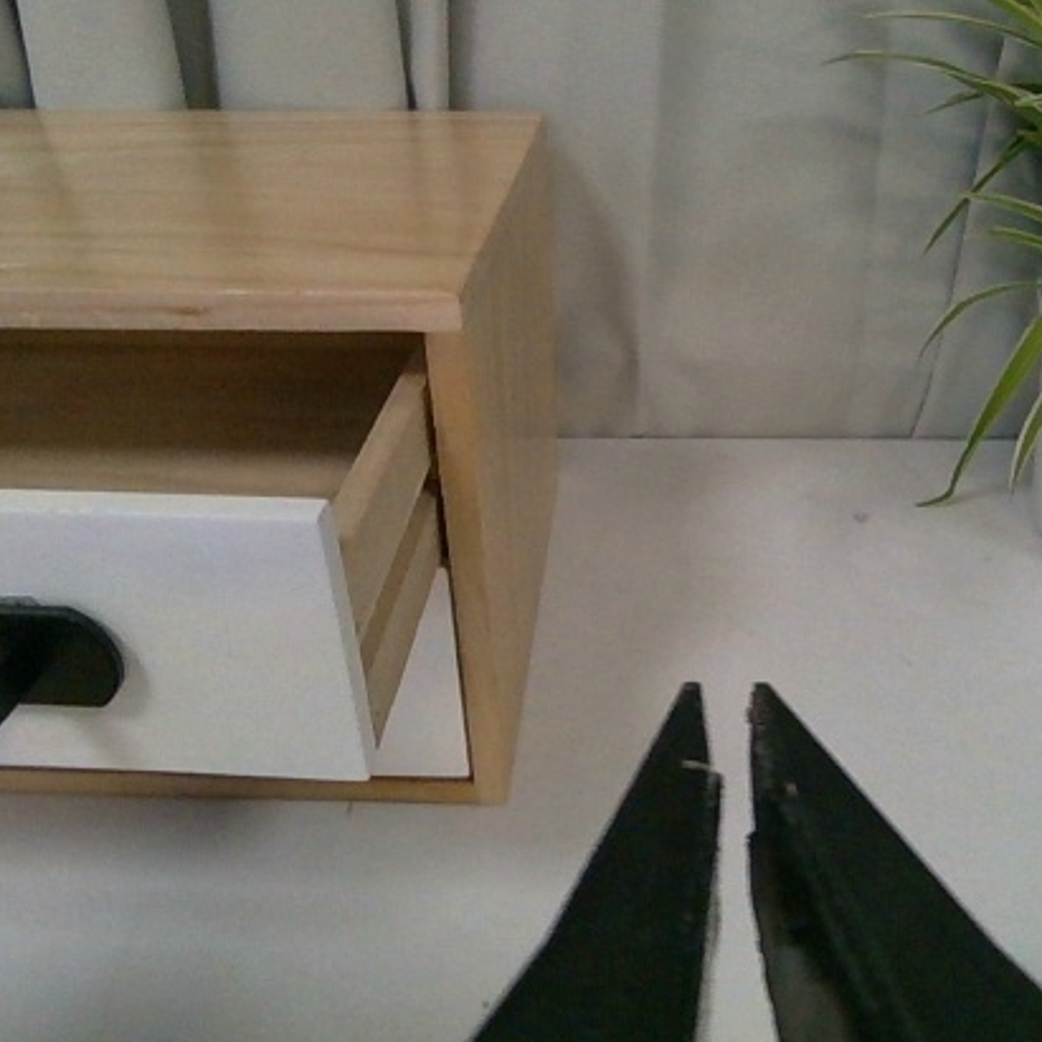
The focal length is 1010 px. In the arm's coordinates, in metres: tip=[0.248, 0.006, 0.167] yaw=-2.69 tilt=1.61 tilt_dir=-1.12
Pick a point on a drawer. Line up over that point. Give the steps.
Drawer: pixel (112, 617)
Spot straight below the gripper: below the image
Gap right in the image ≈ -0.122 m
Gap up in the image ≈ 0.106 m
Image right, in the arm's axes = (cos(yaw), sin(yaw)) = (cos(-2.69), sin(-2.69)) = (-0.900, -0.436)
Image up, in the arm's axes = (-sin(yaw), cos(yaw)) = (0.436, -0.900)
Move = gap right × image right + gap up × image up = -0.122 × (-0.900, -0.436) + 0.106 × (0.436, -0.900) = (0.156, -0.042) m
Goal = tip + move = (0.248, 0.006) + (0.156, -0.042) = (0.404, -0.036) m
Distance to move = √(0.156² + (-0.042)²) = 0.162 m
Already lined up (within 0.02 m)? 0.162 ≥ 0.02, so no
